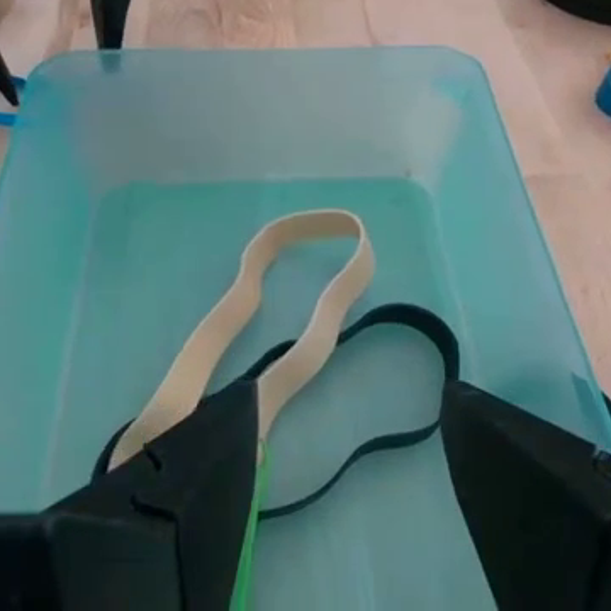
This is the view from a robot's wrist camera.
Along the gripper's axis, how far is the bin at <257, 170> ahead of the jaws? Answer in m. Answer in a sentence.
The fingertips would draw level with the bin at <257, 170> after a forward move of 0.186 m.
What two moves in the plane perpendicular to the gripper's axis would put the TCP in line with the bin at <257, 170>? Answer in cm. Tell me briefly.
Shift 3.0 cm to the left and 2.4 cm up.
